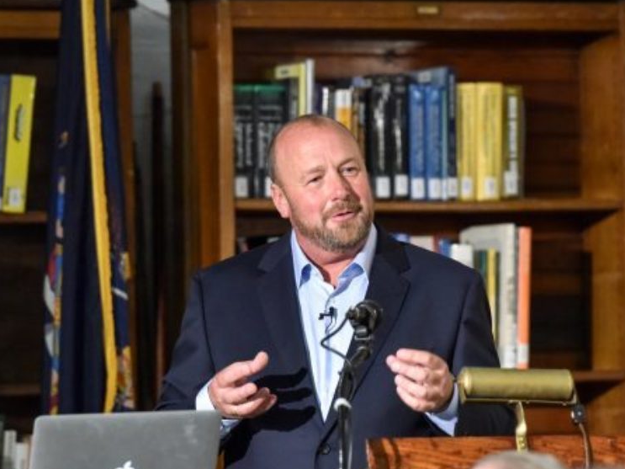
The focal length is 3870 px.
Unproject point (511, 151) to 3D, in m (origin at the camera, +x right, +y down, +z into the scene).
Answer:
(0.53, -0.22, 10.31)

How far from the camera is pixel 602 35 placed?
1045 cm

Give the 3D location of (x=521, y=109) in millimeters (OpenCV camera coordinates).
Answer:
(559, -336, 10376)

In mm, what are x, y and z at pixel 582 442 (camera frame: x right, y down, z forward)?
(447, 344, 6409)

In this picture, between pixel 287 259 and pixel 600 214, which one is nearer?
pixel 287 259

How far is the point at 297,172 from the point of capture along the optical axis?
7.98 m

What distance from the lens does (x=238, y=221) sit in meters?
10.3

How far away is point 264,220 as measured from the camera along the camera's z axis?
10291mm

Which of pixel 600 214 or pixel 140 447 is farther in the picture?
pixel 600 214

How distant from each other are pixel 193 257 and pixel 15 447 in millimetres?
674

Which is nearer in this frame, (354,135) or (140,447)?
(140,447)

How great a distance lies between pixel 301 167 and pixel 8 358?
102 inches

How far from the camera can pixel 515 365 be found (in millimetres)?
10268

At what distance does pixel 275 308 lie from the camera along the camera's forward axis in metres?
7.91

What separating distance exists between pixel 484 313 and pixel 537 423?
8.70 feet

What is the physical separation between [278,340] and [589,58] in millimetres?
3054

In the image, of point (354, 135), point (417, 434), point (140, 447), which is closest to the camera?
point (140, 447)

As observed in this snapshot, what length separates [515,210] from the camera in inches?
402

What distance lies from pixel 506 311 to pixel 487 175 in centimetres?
37

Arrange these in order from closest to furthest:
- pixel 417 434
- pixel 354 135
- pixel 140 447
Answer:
pixel 140 447
pixel 417 434
pixel 354 135

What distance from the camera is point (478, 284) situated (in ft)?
25.9

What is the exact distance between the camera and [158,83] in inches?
415

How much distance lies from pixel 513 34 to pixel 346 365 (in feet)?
13.8
